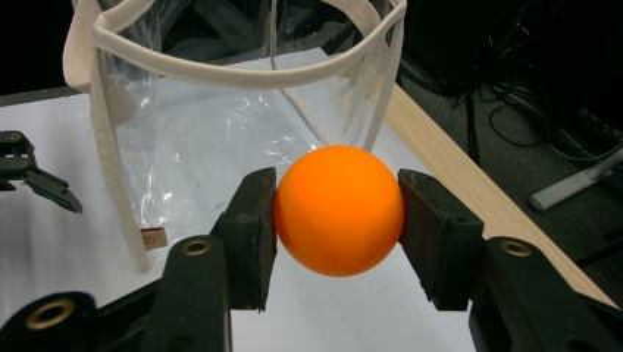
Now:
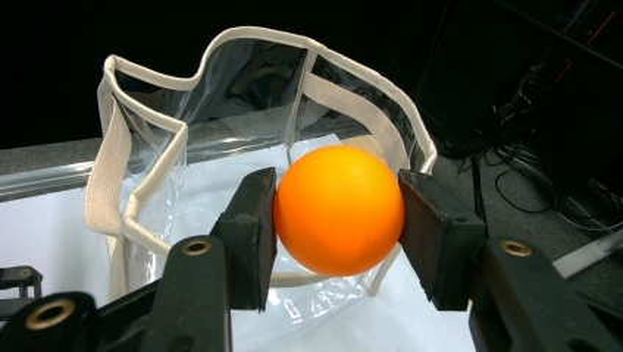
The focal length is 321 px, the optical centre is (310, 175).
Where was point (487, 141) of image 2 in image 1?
[482, 77]
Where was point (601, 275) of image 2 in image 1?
[586, 201]
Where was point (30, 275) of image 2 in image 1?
[20, 139]
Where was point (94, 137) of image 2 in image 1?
hidden
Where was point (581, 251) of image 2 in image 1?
[568, 180]
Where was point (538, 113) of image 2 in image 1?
[536, 46]
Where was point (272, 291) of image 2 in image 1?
hidden
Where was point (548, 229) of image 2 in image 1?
[539, 161]
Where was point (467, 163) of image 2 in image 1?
[462, 99]
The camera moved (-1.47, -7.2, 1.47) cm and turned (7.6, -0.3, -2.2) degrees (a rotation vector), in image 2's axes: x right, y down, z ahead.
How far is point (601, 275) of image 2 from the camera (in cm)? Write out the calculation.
Match in image 1: (586, 201)
Lens distortion: small
Without the rotation = (586, 201) rotated by (-7.6, 0.3, 2.2) degrees = (593, 256)
Parallax in y = 256 - 275 = -19 px
Pixels from centre = 256 - 175 = 81 px
Depth = (focal length * move down - pixels from centre * move ahead) / parallax = (321 * (-7.2) - 81 * 1.47) / (-19) = (-2311.2 - 119.07) / (-19) = -2430.27 / (-19) = 127.9 cm
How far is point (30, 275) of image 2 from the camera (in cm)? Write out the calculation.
Match in image 1: (20, 139)
Lens distortion: small
Without the rotation = (20, 139) rotated by (-7.6, 0.3, 2.2) degrees = (26, 171)
Parallax in y = 171 - 275 = -104 px
Pixels from centre = 171 - 175 = -4 px
Depth = (focal length * move down - pixels from centre * move ahead) / parallax = (321 * (-7.2) - (-4) * 1.47) / (-104) = (-2311.2 - (-5.88)) / (-104) = -2305.32 / (-104) = 22.2 cm
